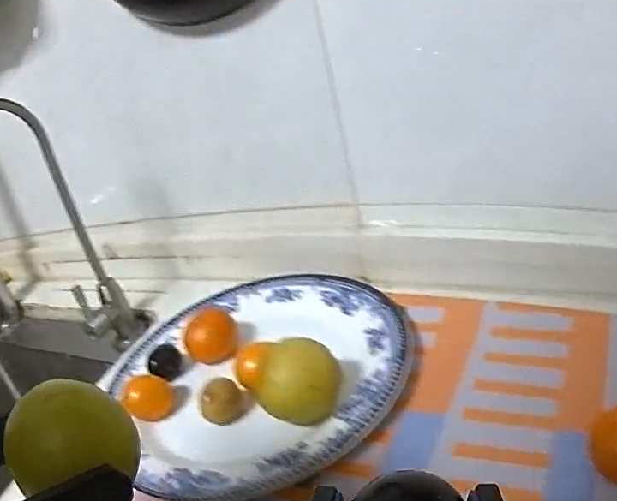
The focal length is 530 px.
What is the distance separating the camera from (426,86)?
1.113ft

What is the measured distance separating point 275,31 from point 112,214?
29.1cm

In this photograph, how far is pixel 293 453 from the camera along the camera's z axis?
266 millimetres

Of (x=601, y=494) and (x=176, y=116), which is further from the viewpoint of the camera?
(x=176, y=116)

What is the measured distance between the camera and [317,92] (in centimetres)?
37.9

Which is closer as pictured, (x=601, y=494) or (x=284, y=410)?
(x=601, y=494)

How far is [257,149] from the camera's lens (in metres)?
0.430

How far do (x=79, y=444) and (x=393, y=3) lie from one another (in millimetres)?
307

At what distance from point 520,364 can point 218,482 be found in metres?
0.189

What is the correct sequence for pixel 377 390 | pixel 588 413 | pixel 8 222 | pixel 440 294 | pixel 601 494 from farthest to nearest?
pixel 8 222 → pixel 440 294 → pixel 377 390 → pixel 588 413 → pixel 601 494

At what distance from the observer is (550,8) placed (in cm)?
27.4

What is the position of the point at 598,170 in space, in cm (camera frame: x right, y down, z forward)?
(18.6, -6.0, 30.8)

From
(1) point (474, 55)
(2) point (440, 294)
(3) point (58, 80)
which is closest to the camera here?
(1) point (474, 55)

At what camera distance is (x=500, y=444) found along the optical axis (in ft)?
0.803

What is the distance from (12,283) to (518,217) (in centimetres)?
71.0

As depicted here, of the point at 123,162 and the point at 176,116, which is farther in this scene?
the point at 123,162

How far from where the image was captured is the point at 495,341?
316 millimetres

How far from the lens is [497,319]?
33.1cm

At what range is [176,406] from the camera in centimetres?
34.2

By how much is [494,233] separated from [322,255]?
142mm

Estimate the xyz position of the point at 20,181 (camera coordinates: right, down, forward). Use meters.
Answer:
(-0.377, -0.107, 0.617)

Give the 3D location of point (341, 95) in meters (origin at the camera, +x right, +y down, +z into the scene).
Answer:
(0.020, -0.113, 0.372)

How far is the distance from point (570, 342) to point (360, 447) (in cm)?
14.7
